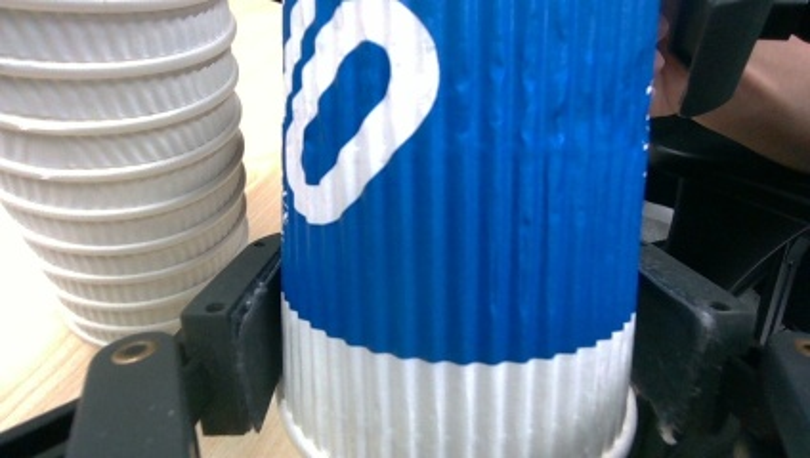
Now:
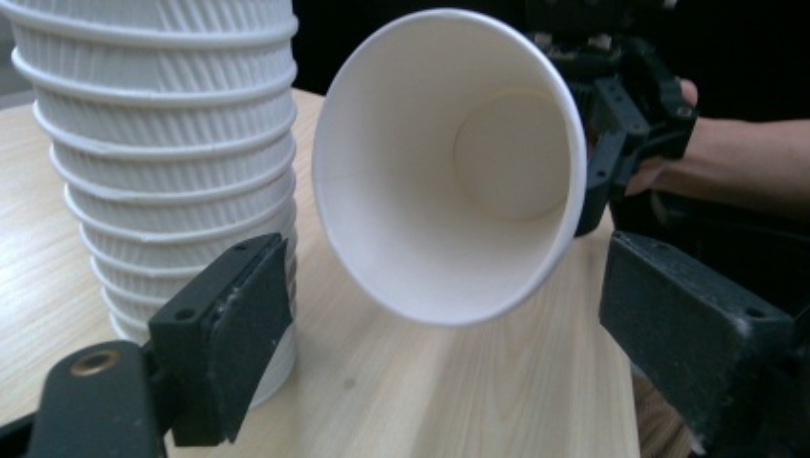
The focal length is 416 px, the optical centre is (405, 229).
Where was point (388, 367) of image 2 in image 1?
hidden
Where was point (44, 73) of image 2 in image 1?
out of view
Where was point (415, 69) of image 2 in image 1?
out of view
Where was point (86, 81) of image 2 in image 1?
out of view
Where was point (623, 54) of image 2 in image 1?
out of view
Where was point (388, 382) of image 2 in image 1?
hidden
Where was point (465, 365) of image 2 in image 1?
hidden
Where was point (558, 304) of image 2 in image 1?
hidden
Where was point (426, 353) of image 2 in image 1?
hidden
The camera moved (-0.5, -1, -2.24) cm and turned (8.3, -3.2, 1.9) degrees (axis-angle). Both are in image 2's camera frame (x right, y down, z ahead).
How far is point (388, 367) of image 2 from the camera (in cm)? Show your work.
In image 1: hidden, so can't triangulate
Estimated depth ≈ 23.3 cm
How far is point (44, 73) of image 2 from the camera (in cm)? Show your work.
In image 1: out of view, so can't triangulate
Estimated depth ≈ 10.8 cm
